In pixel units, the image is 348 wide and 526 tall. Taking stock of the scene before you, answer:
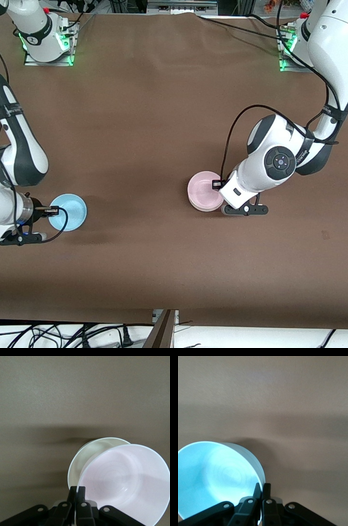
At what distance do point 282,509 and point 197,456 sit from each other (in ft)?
0.418

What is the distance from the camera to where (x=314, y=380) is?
17.3 cm

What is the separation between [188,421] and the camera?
21.5 centimetres

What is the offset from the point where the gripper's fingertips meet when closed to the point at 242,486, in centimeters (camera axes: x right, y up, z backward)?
(-3.0, -0.5, -3.3)

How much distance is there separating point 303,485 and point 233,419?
0.148 metres

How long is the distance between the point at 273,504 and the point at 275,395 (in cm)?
13.6

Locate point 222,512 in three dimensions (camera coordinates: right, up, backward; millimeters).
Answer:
(-30, -54, -104)

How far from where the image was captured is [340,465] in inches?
7.61

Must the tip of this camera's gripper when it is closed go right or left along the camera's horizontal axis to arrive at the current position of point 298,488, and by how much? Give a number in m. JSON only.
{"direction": "right", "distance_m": 0.055}

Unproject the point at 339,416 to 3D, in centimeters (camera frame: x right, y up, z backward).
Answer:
(10.4, 3.3, -17.8)

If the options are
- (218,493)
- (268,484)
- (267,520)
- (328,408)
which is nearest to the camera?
(267,520)

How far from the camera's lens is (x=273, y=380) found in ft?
0.595

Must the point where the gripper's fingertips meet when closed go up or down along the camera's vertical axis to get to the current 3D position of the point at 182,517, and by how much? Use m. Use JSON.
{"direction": "down", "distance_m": 0.029}

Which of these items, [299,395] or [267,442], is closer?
[299,395]

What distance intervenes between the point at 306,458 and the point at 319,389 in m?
0.099

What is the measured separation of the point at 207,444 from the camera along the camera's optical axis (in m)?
0.171

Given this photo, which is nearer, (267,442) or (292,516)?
(292,516)

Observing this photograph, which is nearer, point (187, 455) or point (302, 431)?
point (187, 455)

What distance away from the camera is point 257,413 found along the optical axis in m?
0.195

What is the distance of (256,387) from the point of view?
18.7 centimetres

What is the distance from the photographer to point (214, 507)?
0.364ft

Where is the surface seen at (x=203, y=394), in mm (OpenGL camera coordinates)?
(-85, 66, -201)

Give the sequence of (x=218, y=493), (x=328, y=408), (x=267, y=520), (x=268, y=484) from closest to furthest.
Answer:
1. (x=267, y=520)
2. (x=268, y=484)
3. (x=328, y=408)
4. (x=218, y=493)

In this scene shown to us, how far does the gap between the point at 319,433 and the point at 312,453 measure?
0.100ft

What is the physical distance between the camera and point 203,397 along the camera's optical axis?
0.202m

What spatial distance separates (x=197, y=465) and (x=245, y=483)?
0.069 metres

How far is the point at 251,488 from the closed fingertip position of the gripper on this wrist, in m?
0.035
